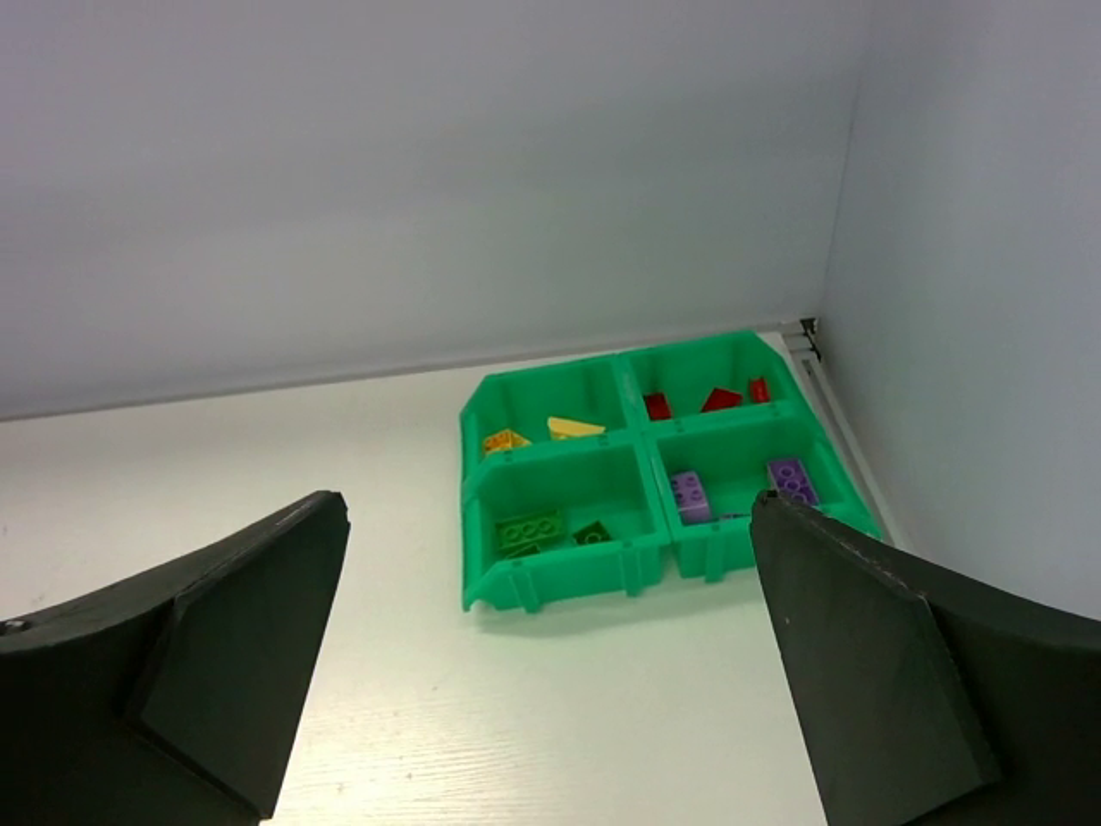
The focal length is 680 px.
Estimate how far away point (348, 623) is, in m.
0.60
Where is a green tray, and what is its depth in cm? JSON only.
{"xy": [609, 480], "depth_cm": 63.5}
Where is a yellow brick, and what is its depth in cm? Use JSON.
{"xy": [556, 425], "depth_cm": 70.1}
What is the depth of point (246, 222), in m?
0.73
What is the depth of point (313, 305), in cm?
80.0
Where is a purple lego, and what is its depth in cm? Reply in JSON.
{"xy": [694, 506], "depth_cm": 59.6}
